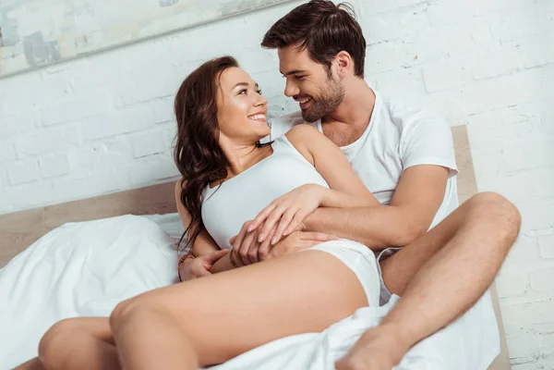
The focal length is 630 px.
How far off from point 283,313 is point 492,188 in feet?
3.69

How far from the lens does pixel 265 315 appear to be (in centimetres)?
117

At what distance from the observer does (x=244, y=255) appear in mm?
1444

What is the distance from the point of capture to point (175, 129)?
2344mm

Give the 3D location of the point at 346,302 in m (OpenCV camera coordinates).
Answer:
(0.14, 0.23, 1.25)

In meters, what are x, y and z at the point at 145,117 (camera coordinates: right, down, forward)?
(-0.50, -0.26, 2.39)

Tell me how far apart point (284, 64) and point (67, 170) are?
42.9 inches

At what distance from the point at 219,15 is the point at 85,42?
1.86 feet

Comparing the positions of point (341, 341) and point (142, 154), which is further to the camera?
point (142, 154)

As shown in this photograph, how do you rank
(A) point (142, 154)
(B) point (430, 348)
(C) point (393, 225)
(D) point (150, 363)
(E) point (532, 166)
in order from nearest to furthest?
1. (D) point (150, 363)
2. (B) point (430, 348)
3. (C) point (393, 225)
4. (E) point (532, 166)
5. (A) point (142, 154)

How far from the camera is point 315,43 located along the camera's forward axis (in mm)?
1900

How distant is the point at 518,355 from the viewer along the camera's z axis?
2033mm

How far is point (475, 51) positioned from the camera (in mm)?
2041

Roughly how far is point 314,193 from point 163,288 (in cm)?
48

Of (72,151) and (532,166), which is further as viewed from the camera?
(72,151)

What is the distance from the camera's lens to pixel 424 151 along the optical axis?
5.57 ft

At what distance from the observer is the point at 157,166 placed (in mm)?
2381

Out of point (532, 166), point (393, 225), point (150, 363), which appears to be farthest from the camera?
point (532, 166)

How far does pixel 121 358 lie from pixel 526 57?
5.21ft

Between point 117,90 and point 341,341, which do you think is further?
point 117,90

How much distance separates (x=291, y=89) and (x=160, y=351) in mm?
1120

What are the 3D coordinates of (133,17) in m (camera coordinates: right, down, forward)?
(-0.54, -0.63, 2.35)

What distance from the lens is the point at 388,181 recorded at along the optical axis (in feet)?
5.89
